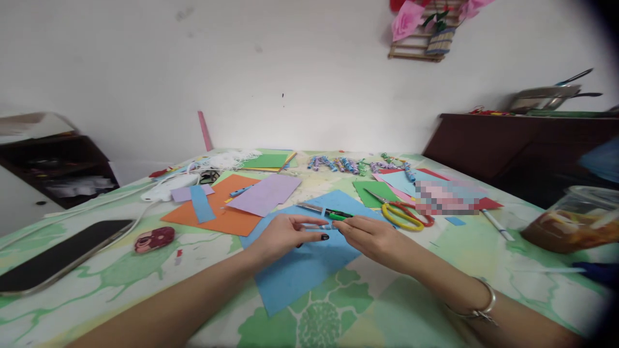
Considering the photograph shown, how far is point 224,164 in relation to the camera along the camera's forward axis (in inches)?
23.24

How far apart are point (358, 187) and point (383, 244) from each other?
0.320 meters

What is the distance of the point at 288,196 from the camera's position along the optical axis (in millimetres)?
433

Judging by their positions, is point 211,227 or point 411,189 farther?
point 411,189

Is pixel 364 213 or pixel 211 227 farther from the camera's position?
pixel 364 213

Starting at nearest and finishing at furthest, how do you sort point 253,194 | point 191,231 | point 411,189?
point 191,231 → point 253,194 → point 411,189

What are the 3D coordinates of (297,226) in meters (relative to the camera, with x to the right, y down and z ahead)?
(-0.024, 0.114, 0.254)

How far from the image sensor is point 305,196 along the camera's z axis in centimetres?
43.7

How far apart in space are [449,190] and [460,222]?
15.7cm

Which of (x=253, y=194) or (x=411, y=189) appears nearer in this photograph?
(x=253, y=194)

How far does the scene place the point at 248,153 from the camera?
27.48 inches

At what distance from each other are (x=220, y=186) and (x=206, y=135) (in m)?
0.588

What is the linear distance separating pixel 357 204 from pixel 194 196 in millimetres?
444

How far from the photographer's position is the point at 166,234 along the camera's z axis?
288 mm

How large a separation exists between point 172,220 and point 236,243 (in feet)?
0.595

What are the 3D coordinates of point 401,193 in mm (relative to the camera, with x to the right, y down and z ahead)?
(279, 77, 468)

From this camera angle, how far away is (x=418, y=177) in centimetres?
54.3

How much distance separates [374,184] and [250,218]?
403mm

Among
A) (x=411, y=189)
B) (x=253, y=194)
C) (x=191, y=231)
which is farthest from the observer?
(x=411, y=189)

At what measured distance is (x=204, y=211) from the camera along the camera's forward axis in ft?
1.209

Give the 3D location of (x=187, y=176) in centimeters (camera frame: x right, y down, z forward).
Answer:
(-40.7, 0.6, 49.8)

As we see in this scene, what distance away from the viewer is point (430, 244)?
0.295 m

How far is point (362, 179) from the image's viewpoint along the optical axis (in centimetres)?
54.9
